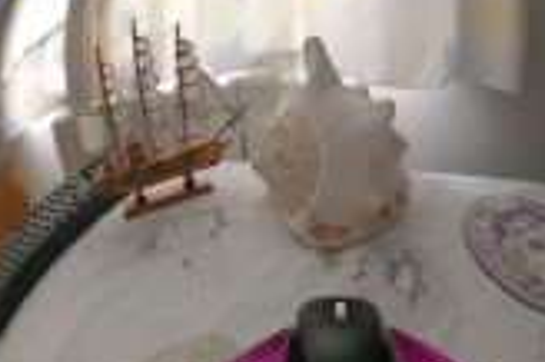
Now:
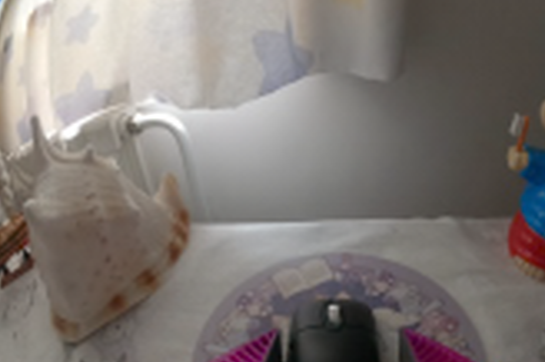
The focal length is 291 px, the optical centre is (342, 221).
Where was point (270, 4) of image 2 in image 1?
[451, 24]
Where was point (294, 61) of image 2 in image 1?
[453, 67]
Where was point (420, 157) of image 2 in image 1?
[516, 151]
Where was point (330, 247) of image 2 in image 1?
[507, 191]
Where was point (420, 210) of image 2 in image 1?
hidden
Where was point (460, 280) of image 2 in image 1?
out of view
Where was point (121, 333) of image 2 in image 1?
[394, 235]
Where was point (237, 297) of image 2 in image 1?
[473, 211]
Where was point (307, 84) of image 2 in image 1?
[450, 85]
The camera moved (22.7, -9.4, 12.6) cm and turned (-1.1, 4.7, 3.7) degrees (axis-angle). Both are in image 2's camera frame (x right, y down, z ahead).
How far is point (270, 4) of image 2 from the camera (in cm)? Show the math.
In image 1: (451, 24)
Lens distortion: too large to triangulate
Depth ≈ 28.1 cm
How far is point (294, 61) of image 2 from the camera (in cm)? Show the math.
In image 1: (453, 67)
Lens distortion: too large to triangulate
Depth ≈ 36.8 cm
